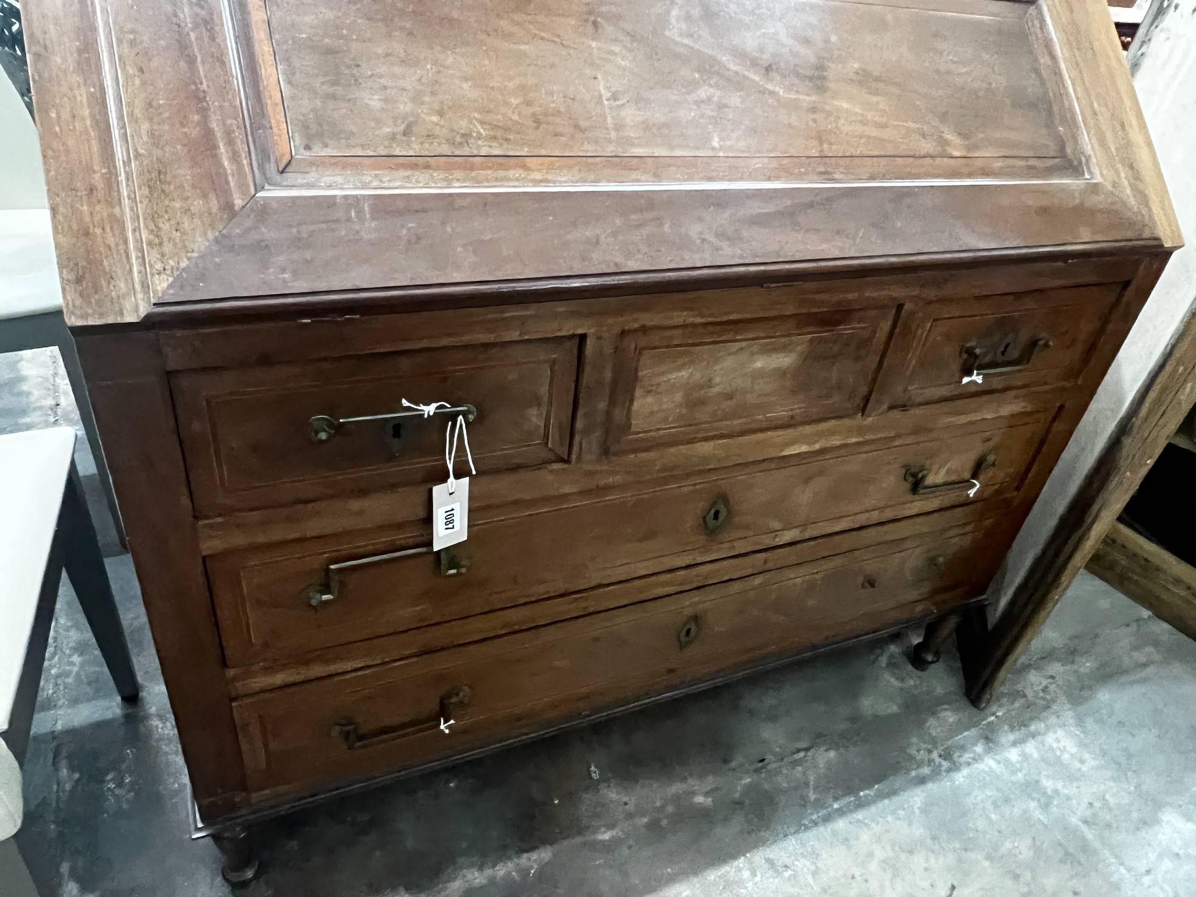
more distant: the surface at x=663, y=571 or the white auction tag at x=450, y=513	surface at x=663, y=571
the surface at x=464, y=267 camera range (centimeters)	81.2
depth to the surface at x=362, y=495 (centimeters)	89.4
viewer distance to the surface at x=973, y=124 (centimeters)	106.3
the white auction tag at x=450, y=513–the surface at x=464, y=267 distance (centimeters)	22.5
